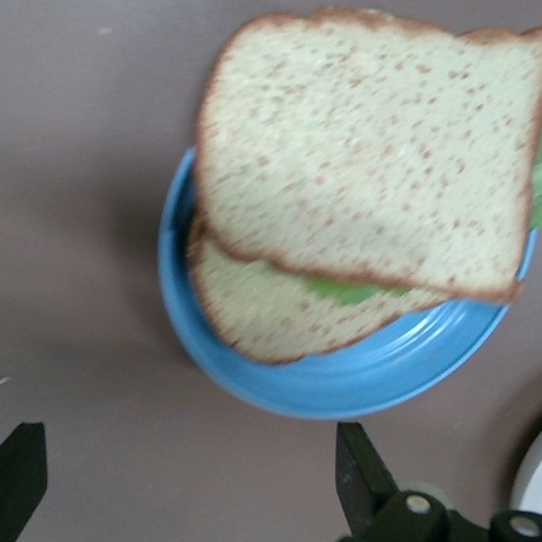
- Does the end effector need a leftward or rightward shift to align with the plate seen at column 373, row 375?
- right
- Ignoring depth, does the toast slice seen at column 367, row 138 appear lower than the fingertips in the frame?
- no
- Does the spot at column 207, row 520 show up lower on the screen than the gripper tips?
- yes
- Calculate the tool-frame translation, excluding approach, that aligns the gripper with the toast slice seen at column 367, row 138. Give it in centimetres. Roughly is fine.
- 7cm to the right, then 10cm up
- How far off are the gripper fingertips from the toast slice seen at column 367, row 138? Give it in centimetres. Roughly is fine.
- 14cm
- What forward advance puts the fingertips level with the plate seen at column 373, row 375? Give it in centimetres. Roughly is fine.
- 12cm
